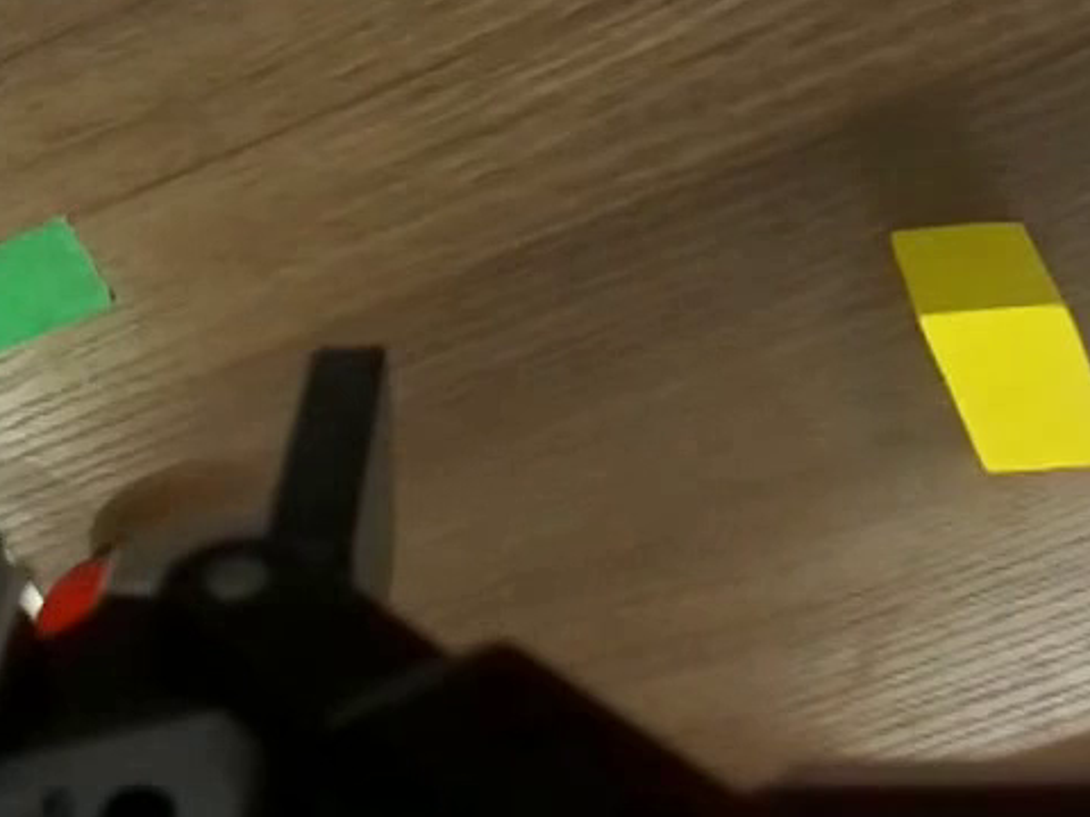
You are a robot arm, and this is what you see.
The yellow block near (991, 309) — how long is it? 5.4 cm
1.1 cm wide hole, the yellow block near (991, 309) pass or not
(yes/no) No
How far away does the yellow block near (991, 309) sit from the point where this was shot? 32.1 cm
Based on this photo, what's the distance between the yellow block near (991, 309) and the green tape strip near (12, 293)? 21.4 cm
